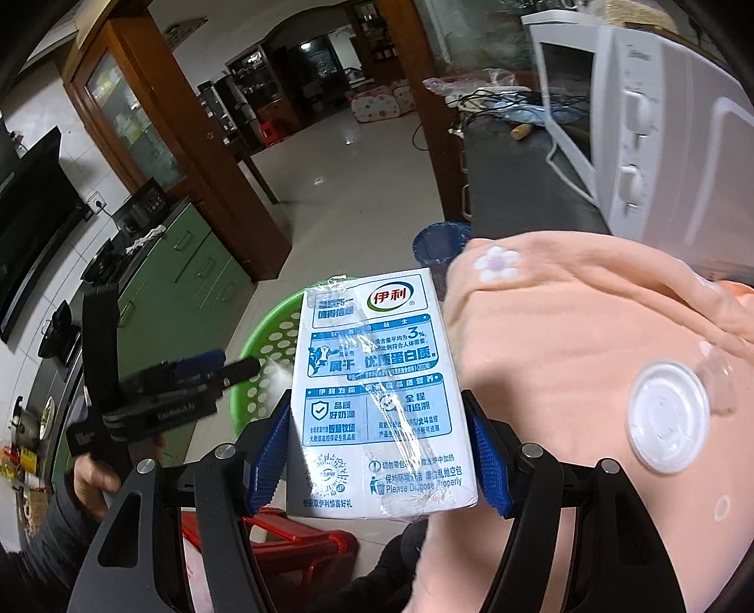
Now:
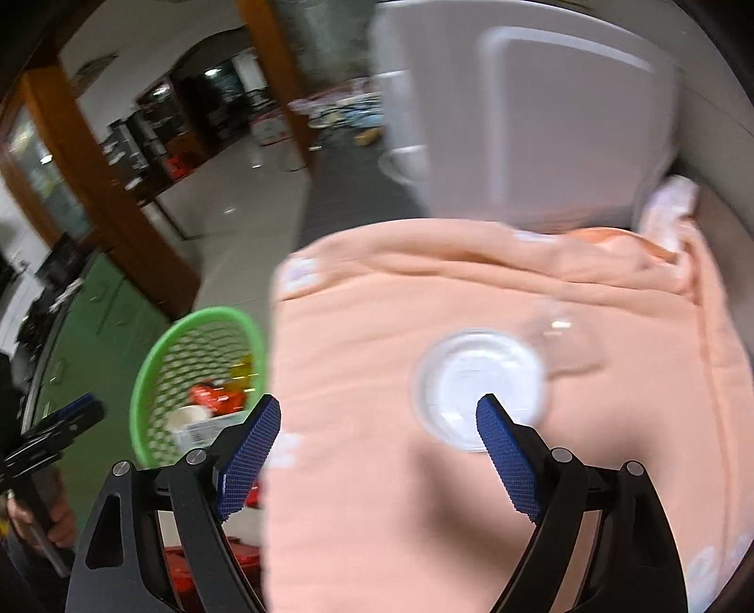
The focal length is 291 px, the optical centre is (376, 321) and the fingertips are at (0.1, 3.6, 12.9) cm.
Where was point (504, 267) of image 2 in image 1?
[683, 304]
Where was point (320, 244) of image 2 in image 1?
[522, 239]
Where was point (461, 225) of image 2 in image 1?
[660, 256]
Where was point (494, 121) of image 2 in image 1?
[706, 173]
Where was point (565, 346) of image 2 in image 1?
[716, 389]
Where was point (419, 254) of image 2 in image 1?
[618, 273]
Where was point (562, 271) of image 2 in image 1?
[719, 319]
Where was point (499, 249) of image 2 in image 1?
[684, 287]
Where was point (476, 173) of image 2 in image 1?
[681, 212]
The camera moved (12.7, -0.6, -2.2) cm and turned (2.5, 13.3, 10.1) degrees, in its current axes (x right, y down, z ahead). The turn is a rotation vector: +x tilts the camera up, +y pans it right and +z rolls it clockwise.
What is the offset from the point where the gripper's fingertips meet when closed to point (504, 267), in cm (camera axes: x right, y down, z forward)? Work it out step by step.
In image 1: (683, 304)
Lens distortion: too large to triangulate
Depth by eye: about 24.3 cm
Right of the camera: about 11.6 cm
Down from the camera: about -4.9 cm
From the fingertips = (right, down, depth) - fingertips = (11.6, -4.9, 24.3) - (0.1, 3.6, 12.9) = (11.5, -8.5, 11.4) cm
Is that point where the fingertips would close? no
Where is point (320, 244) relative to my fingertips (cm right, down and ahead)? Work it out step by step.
In image 1: (522, 239)
Lens distortion: too large to triangulate
Depth by eye: about 29.2 cm
Right of the camera: about -5.9 cm
Down from the camera: about -8.0 cm
From the fingertips = (right, down, depth) - fingertips = (-5.9, -8.0, 29.2) - (0.1, 3.6, 12.9) = (-6.0, -11.6, 16.3) cm
Is that point where the fingertips would close? no
